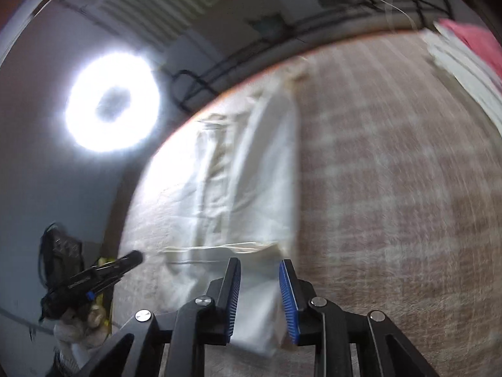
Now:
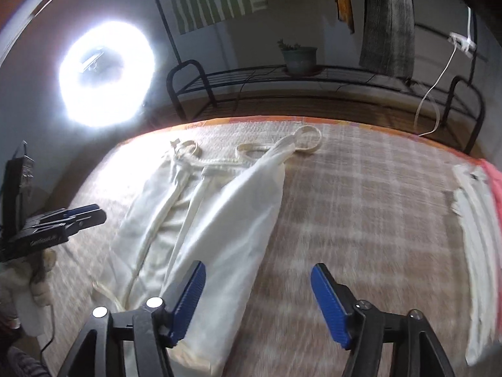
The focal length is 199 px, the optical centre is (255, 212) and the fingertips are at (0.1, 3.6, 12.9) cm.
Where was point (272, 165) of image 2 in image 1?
[279, 90]
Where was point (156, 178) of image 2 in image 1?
[197, 146]
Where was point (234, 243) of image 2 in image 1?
[270, 149]
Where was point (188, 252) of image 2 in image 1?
[238, 177]
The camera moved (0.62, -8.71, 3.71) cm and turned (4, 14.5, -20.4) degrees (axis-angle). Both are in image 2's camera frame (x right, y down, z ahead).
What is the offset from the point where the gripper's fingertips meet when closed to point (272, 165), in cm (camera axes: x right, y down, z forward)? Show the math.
Same point in image 1: (279, 90)
Lens distortion: too large to triangulate
Depth: about 20.6 cm
Right of the camera = (x - centre x) * depth / focal length = (272 - 255) * 20.6 / 199 = 1.8 cm
Down from the camera = (y - centre y) * depth / focal length = (165 - 212) * 20.6 / 199 = -4.9 cm
Offset = (right, down, depth) - fingertips = (1.8, -4.9, 20.6) - (0.1, 3.6, 12.9) = (1.7, -8.5, 7.7) cm
Would the fingertips close on that exact spot? no
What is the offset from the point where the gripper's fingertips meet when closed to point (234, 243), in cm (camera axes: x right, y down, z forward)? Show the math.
Same point in image 1: (270, 149)
Lens distortion: small
Without the rotation = (270, 149) rotated by (-4, -14.5, 20.4) degrees = (239, 164)
Parallax in y = 164 - 243 = -79 px
Pixels from centre = 164 - 212 = -48 px
Depth = (focal length * move down - pixels from centre * move ahead) / parallax = (199 * (-8.71) - (-48) * 3.71) / (-79) = (-1733.29 - (-178.08)) / (-79) = -1555.21 / (-79) = 19.7 cm
Right of the camera = (x - centre x) * depth / focal length = (234 - 255) * 19.7 / 199 = -2.1 cm
Down from the camera = (y - centre y) * depth / focal length = (243 - 212) * 19.7 / 199 = 3.1 cm
Offset = (right, down, depth) - fingertips = (-2.1, 3.1, 19.7) - (0.1, 3.6, 12.9) = (-2.2, -0.5, 6.8) cm
Would the fingertips close on that exact spot? no
